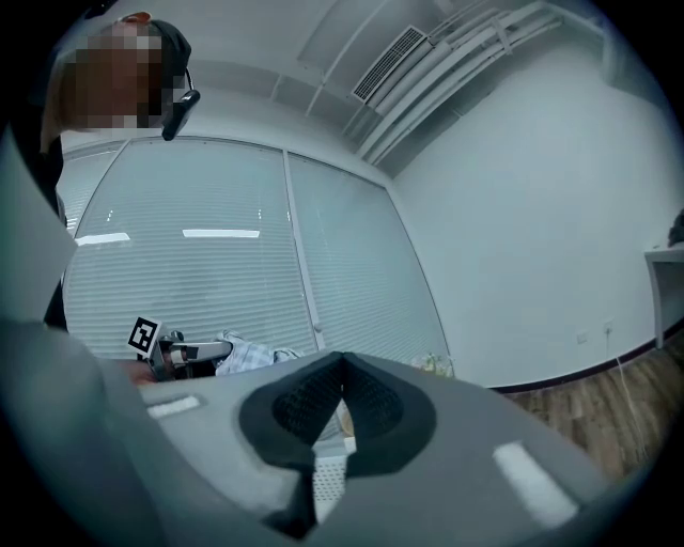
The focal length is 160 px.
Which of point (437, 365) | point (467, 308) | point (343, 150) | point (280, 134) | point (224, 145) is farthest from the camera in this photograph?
point (343, 150)

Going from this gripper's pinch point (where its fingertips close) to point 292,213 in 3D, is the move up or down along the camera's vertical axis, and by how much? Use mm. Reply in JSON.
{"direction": "up", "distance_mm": 373}

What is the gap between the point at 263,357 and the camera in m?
0.234

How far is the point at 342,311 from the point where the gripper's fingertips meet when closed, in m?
0.680

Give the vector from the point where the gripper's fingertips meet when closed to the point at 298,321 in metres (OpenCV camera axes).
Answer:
(-0.176, 0.146, 0.537)

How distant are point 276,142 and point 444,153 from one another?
1647mm

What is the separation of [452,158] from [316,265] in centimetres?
176.0

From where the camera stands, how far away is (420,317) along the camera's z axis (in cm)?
111.5

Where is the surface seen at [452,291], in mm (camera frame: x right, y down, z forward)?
(1006, 165, 1316)

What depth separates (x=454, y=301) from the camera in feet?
4.238

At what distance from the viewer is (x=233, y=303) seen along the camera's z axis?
528 mm

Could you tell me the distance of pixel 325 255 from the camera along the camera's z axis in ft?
2.775

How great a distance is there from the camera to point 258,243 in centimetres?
66.7

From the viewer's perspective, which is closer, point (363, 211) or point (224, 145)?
point (224, 145)

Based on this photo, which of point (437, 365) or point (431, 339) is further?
point (431, 339)

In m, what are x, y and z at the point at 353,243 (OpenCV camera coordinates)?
(0.065, -0.190, 1.007)

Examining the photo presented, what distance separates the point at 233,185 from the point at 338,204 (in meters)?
0.662

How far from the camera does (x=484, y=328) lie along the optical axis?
1.078 m

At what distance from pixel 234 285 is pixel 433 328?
1.362 metres

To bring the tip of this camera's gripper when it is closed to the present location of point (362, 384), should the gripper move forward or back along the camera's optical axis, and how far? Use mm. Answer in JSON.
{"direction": "back", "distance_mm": 24}

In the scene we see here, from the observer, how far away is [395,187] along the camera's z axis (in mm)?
1815

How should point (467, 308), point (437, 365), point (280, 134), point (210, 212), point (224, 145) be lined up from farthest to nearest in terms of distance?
point (467, 308) → point (280, 134) → point (224, 145) → point (210, 212) → point (437, 365)

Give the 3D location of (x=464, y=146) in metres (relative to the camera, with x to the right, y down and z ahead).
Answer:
(1.217, -1.267, 1.144)

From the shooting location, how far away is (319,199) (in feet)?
3.246

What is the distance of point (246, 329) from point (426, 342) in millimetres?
1145

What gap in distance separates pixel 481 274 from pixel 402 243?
753mm

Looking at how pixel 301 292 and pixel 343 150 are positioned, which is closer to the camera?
pixel 301 292
